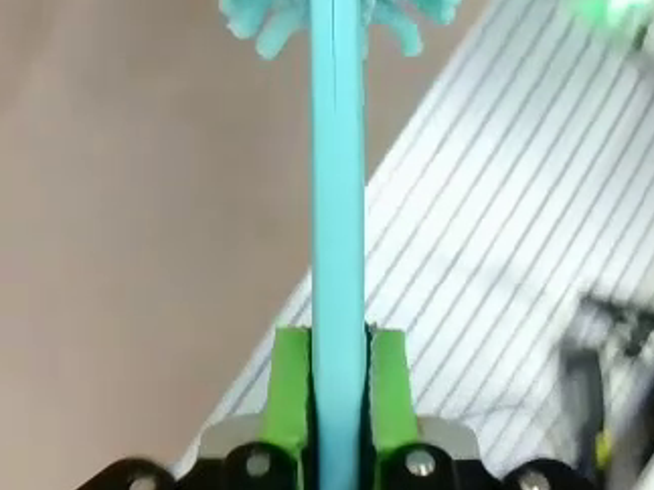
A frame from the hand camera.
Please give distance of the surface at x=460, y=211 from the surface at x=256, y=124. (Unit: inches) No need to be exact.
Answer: Around 12 in.
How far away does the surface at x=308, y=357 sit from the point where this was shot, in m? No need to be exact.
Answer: Approximately 0.13 m.
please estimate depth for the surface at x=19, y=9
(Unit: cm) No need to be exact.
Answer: Its depth is about 60 cm.
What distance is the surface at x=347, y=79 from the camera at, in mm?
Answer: Close to 127 mm.
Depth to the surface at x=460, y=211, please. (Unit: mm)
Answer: 860 mm or so.
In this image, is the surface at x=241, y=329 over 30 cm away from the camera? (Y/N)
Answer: Y
